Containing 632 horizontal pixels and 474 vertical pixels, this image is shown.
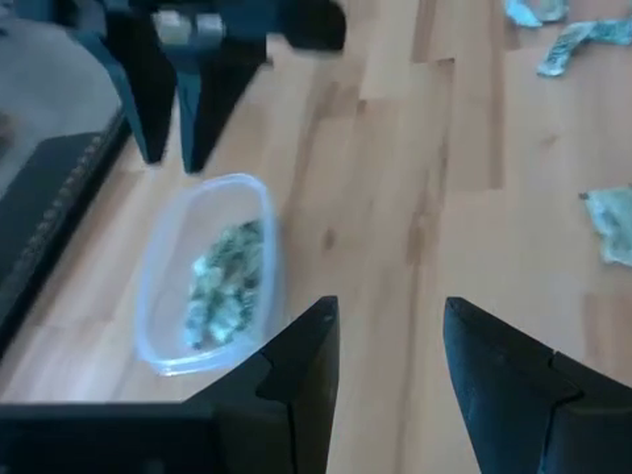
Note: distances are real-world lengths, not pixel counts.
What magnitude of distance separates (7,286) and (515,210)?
1.457 feet

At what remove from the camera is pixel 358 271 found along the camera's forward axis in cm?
30.3

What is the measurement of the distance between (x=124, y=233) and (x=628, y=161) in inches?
16.61

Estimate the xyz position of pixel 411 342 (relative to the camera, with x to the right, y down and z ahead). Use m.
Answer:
(0.060, 0.066, 0.262)

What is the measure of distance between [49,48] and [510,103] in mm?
3639

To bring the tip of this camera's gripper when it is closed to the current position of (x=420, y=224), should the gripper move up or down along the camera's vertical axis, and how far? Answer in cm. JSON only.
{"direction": "up", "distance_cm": 2.9}

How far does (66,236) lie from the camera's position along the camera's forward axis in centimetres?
44.1

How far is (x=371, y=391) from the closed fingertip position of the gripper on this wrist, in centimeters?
16.6

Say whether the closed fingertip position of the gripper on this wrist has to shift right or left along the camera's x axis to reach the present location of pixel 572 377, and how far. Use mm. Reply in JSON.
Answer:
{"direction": "right", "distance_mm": 20}

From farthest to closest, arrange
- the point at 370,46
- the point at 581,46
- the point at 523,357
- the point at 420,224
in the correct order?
the point at 370,46 > the point at 581,46 > the point at 420,224 > the point at 523,357

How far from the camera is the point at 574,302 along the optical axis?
0.780 feet

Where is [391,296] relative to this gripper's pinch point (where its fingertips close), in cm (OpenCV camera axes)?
(3.1, 2.0, 17.6)

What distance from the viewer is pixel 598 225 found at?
9.95 inches

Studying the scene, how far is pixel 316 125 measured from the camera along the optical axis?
1.326 ft

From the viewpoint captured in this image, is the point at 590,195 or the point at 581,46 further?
the point at 581,46

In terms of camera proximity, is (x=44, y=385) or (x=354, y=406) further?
(x=44, y=385)

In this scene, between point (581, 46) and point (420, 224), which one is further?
point (581, 46)

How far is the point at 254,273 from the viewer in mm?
315

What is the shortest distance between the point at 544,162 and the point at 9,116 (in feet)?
10.674

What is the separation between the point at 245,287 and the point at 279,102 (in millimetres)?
220

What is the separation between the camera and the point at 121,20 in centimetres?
23.8

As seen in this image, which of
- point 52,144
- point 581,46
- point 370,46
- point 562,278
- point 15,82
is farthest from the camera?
point 15,82

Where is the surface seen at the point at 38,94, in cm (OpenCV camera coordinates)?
(-170.4, -88.2, 278.4)

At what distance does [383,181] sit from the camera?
340 mm

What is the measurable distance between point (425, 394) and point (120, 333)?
0.246 metres

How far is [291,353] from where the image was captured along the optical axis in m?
0.074

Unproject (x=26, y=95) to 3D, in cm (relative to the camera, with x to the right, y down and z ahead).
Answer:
(-180.8, -88.9, 283.9)
